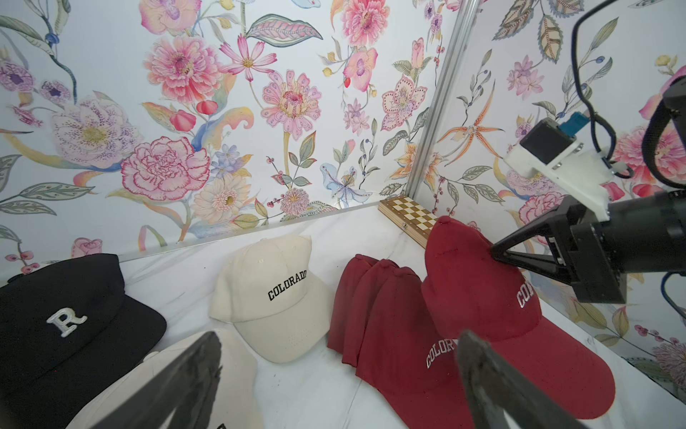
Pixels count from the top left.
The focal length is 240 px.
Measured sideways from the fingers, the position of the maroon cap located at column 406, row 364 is 9 cm to the right.
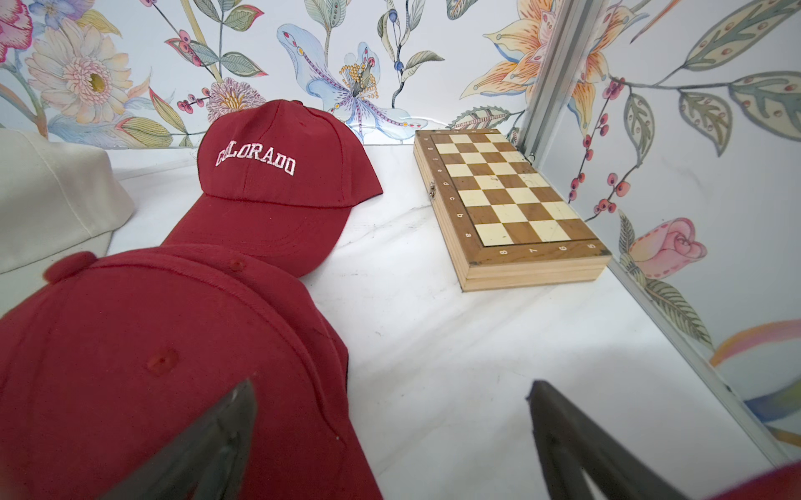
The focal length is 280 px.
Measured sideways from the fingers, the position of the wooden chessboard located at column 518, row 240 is 11 cm to the right.
